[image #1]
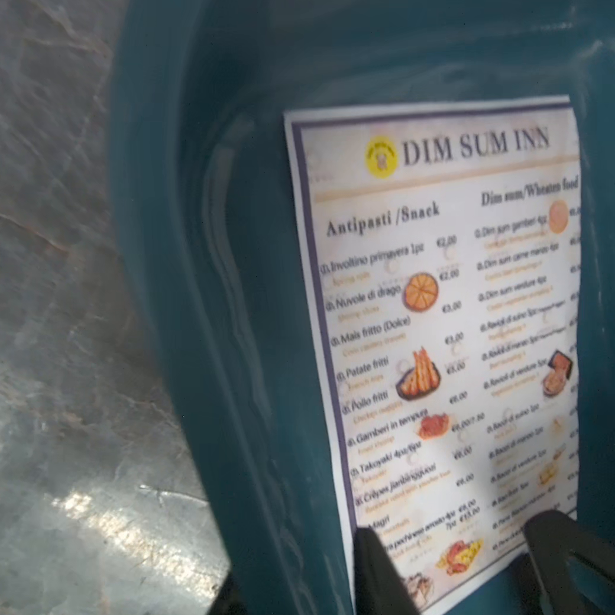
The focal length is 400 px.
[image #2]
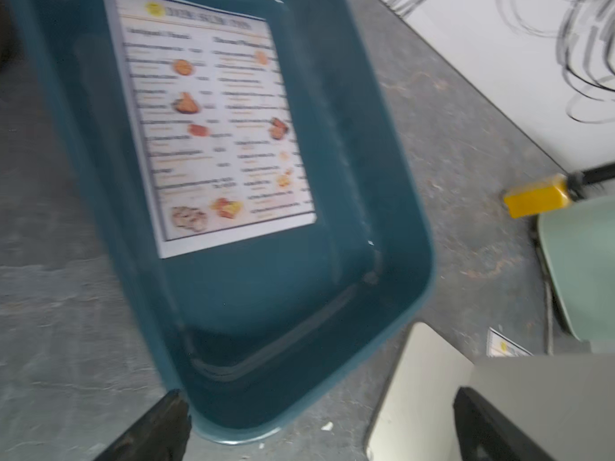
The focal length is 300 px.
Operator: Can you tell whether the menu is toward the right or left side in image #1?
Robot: right
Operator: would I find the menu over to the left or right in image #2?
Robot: left
